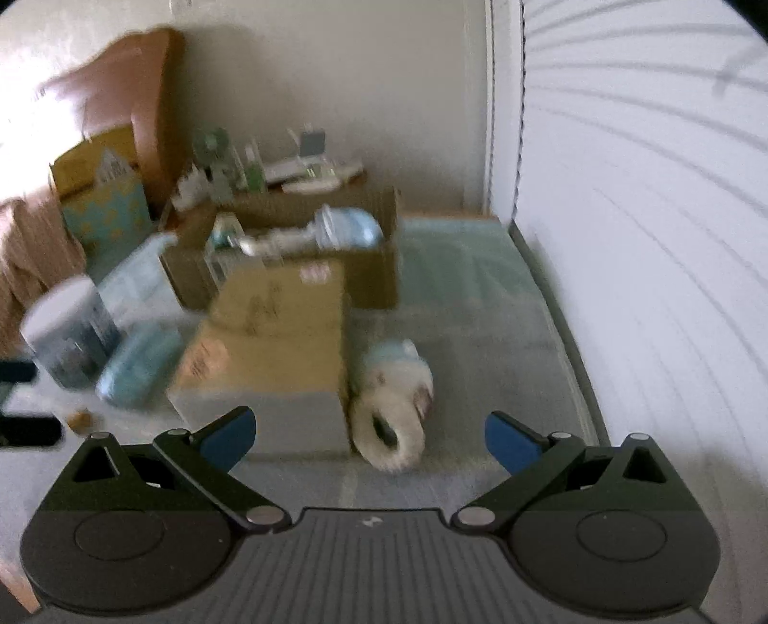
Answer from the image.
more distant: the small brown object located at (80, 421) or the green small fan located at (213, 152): green small fan
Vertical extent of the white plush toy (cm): 4.1
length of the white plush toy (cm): 7.5
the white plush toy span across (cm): 4.0
